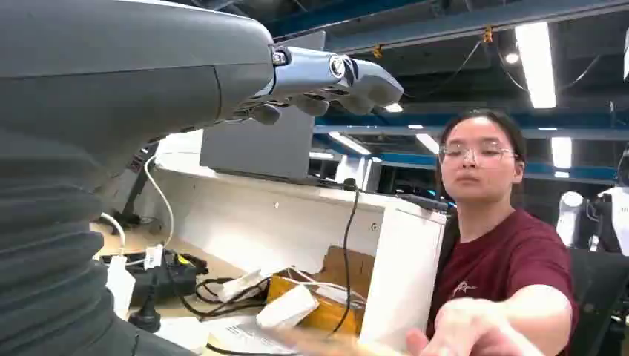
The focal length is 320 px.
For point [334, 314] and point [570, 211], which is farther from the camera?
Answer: Point [570, 211]
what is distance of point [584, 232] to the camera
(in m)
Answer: 1.37 m
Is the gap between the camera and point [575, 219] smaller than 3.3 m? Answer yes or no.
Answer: Yes
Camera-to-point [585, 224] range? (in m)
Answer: 1.38 m
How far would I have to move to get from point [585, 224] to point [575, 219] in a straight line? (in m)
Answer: 0.04 m
